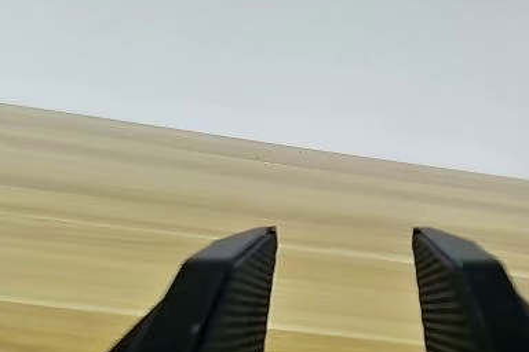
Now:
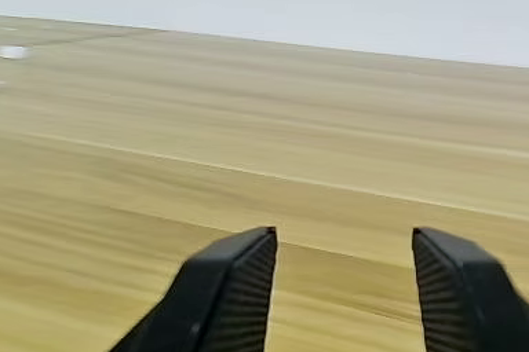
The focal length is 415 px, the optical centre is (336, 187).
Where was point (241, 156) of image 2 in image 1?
[60, 286]
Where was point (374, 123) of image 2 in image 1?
[234, 229]
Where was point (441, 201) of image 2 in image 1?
[307, 330]
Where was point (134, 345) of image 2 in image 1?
on the gripper
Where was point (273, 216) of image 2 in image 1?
out of view
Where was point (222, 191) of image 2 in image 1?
[23, 348]
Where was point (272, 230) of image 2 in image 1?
on the gripper
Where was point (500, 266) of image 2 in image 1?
on the gripper
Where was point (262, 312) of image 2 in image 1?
on the gripper
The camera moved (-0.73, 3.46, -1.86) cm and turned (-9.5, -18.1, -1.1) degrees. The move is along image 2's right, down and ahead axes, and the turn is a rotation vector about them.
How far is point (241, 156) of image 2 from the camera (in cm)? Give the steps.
Match in image 1: (60, 286)
Lens distortion: small
With the camera's turn undone = (60, 286) rotated by (9.5, 18.1, 1.1) degrees = (224, 203)
Shift in y = 203 - 156 = 47 px
Pixels from centre = 203 - 187 = 16 px
Depth = (focal length * move down - pixels from centre * move ahead) / shift = (415 * 3.46 - 16 * (-1.86)) / 47 = (1435.9 - (-29.76)) / 47 = 1465.66 / 47 = 31.2 cm
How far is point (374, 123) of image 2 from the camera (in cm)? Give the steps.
Match in image 1: (234, 229)
Lens distortion: small
With the camera's turn undone = (234, 229) rotated by (9.5, 18.1, 1.1) degrees = (367, 159)
Shift in y = 159 - 123 = 36 px
Pixels from centre = 159 - 187 = -28 px
Depth = (focal length * move down - pixels from centre * move ahead) / shift = (415 * 3.46 - (-28) * (-1.86)) / 36 = (1435.9 - 52.08) / 36 = 1383.82 / 36 = 38.4 cm
